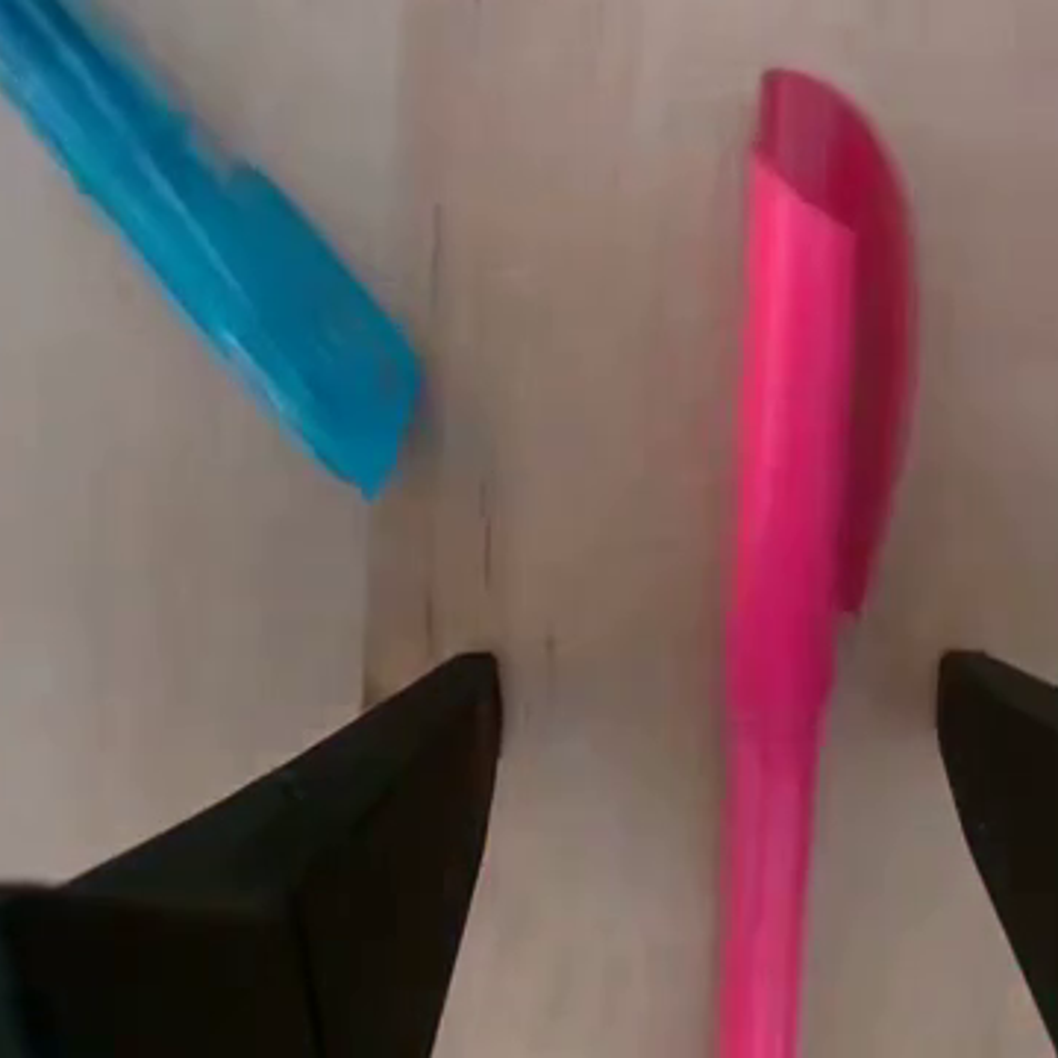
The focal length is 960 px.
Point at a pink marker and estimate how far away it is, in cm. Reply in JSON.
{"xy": [830, 260], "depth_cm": 9.8}
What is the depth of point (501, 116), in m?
0.098
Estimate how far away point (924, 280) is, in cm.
10.3
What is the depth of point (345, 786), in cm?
7.1
